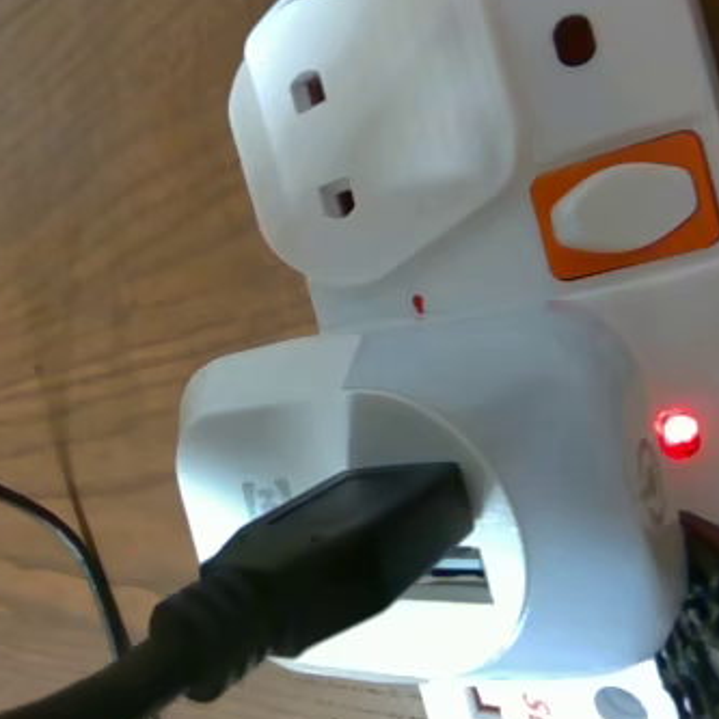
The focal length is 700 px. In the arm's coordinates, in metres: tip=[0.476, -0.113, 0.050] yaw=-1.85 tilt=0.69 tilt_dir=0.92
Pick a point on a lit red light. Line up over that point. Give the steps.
Lit red light: at (681, 430)
Going straight down, the gripper lands at: (455, 465)
Error right in the picture ≈ 0.041 m
Error up in the picture ≈ 0.023 m
Picture right, in the arm's axes = (cos(yaw), sin(yaw)) = (cos(-1.85), sin(-1.85)) = (-0.276, -0.961)
Picture up, in the arm's axes = (-sin(yaw), cos(yaw)) = (0.961, -0.276)
Move = error right * picture right + error up * picture up = 0.041 * (-0.276, -0.961) + 0.023 * (0.961, -0.276) = (0.011, -0.046) m
Goal = tip + move = (0.476, -0.113) + (0.011, -0.046) = (0.487, -0.159) m
Length of the move = sqrt(0.011^2 + (-0.046)^2) = 0.047 m
Already lined up (within 0.02 m)? 0.047 >= 0.02, so no
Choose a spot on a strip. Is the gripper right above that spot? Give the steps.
Strip: at (601, 63)
Going straight down, the gripper lands at: (455, 465)
Error right in the picture ≈ 0.027 m
Error up in the picture ≈ 0.071 m
Picture right, in the arm's axes = (cos(yaw), sin(yaw)) = (cos(-1.85), sin(-1.85)) = (-0.276, -0.961)
Picture up, in the arm's axes = (-sin(yaw), cos(yaw)) = (0.961, -0.276)
Move = error right * picture right + error up * picture up = 0.027 * (-0.276, -0.961) + 0.071 * (0.961, -0.276) = (0.061, -0.046) m
Goal = tip + move = (0.476, -0.113) + (0.061, -0.046) = (0.537, -0.159) m
Length of the move = sqrt(0.061^2 + (-0.046)^2) = 0.076 m
Lined up (within 0.02 m)? 0.076 >= 0.02, so no
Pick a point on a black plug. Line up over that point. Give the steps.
Black plug: at (331, 553)
Going straight down, the gripper lands at: (455, 465)
Error right in the picture ≈ 0.023 m, after correcting for the viewing angle (in raw pixels, the point is left of the landing spot)
Error up in the picture ≈ 0.023 m, after correcting for the viewing angle (in raw pixels, the point is below the landing spot)
Picture right, in the arm's axes = (cos(yaw), sin(yaw)) = (cos(-1.85), sin(-1.85)) = (-0.276, -0.961)
Picture up, in the arm's axes = (-sin(yaw), cos(yaw)) = (0.961, -0.276)
Move = error right * picture right + error up * picture up = 0.023 * (-0.276, -0.961) + 0.023 * (0.961, -0.276) = (0.016, -0.028) m
Goal = tip + move = (0.476, -0.113) + (0.016, -0.028) = (0.492, -0.141) m
Length of the move = sqrt(0.016^2 + (-0.028)^2) = 0.032 m
Already lined up (within 0.02 m)? 0.032 >= 0.02, so no
